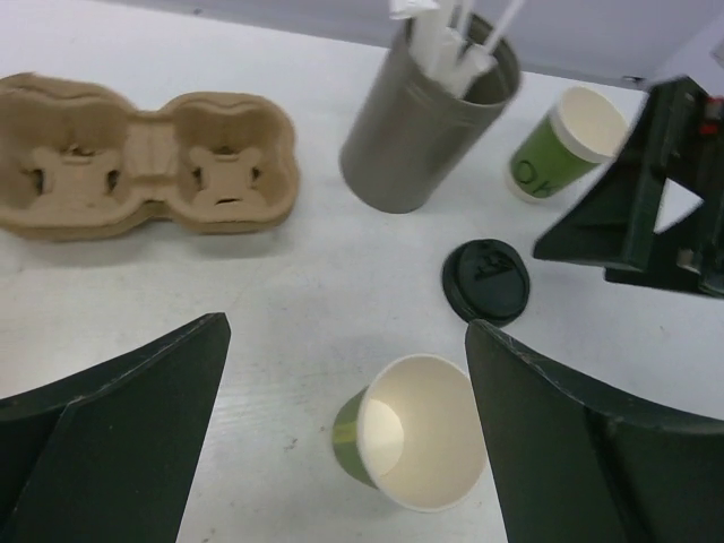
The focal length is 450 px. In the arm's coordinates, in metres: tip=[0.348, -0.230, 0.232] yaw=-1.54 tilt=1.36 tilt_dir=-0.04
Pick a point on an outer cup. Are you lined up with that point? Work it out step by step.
Outer cup: at (408, 434)
Going straight down, the gripper lands at: (257, 418)
Error right in the image ≈ 0.120 m
Error up in the image ≈ -0.007 m
Image right, in the arm's axes = (cos(yaw), sin(yaw)) = (cos(-1.54), sin(-1.54)) = (0.031, -1.000)
Image up, in the arm's axes = (-sin(yaw), cos(yaw)) = (1.000, 0.031)
Move = error right × image right + error up × image up = 0.120 × (0.031, -1.000) + (-0.007) × (1.000, 0.031) = (-0.003, -0.120) m
Goal = tip + move = (0.348, -0.230) + (-0.003, -0.120) = (0.345, -0.350) m
Distance to move = √((-0.003)² + (-0.120)²) = 0.120 m
Lined up (within 0.02 m)? 0.120 ≥ 0.02, so no
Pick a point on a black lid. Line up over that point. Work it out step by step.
Black lid: at (487, 282)
Going straight down, the gripper lands at: (257, 418)
Error right in the image ≈ 0.196 m
Error up in the image ≈ 0.133 m
Image right, in the arm's axes = (cos(yaw), sin(yaw)) = (cos(-1.54), sin(-1.54)) = (0.031, -1.000)
Image up, in the arm's axes = (-sin(yaw), cos(yaw)) = (1.000, 0.031)
Move = error right × image right + error up × image up = 0.196 × (0.031, -1.000) + 0.133 × (1.000, 0.031) = (0.139, -0.192) m
Goal = tip + move = (0.348, -0.230) + (0.139, -0.192) = (0.487, -0.422) m
Distance to move = √(0.139² + (-0.192)²) = 0.237 m
Lined up before moving (within 0.02 m)? 0.237 ≥ 0.02, so no
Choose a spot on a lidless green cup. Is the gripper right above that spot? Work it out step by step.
Lidless green cup: at (582, 132)
Going straight down, the gripper lands at: (257, 418)
Error right in the image ≈ 0.266 m
Error up in the image ≈ 0.269 m
Image right, in the arm's axes = (cos(yaw), sin(yaw)) = (cos(-1.54), sin(-1.54)) = (0.031, -1.000)
Image up, in the arm's axes = (-sin(yaw), cos(yaw)) = (1.000, 0.031)
Move = error right × image right + error up × image up = 0.266 × (0.031, -1.000) + 0.269 × (1.000, 0.031) = (0.277, -0.258) m
Goal = tip + move = (0.348, -0.230) + (0.277, -0.258) = (0.625, -0.488) m
Distance to move = √(0.277² + (-0.258)²) = 0.379 m
Lined up (within 0.02 m)? 0.379 ≥ 0.02, so no
